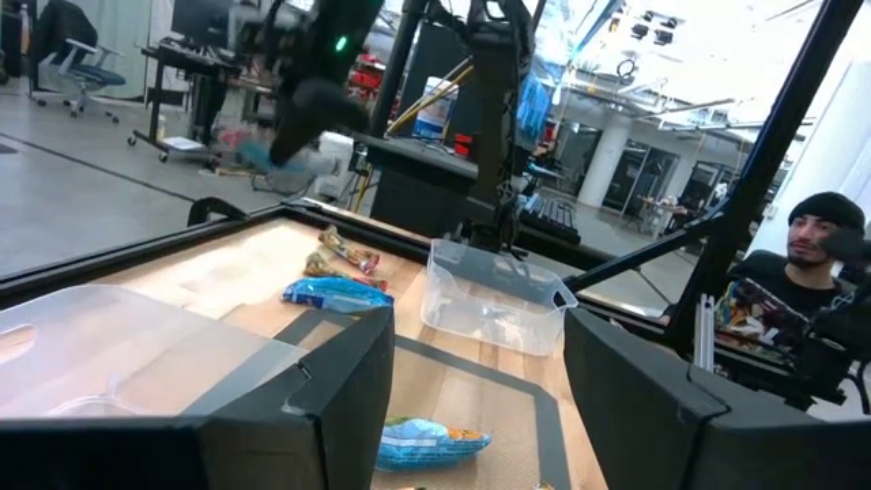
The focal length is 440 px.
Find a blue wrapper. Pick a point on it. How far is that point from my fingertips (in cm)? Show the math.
Where the fingertips would meet: at (480, 326), depth ≈ 11.0 cm
Blue wrapper: at (340, 294), depth ≈ 54.9 cm
Forward = object depth - fingertip depth = 54.9 - 11.0 = 43.9 cm
Right of the fingertips ≈ -13.3 cm
Down from the fingertips ≈ 3.8 cm
Distance = √(forward² + right² + down²) = √(43.9² + (-13.3)² + 3.8²) = 46.0 cm
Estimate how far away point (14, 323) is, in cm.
36.1
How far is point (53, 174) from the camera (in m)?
2.55
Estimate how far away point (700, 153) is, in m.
4.32
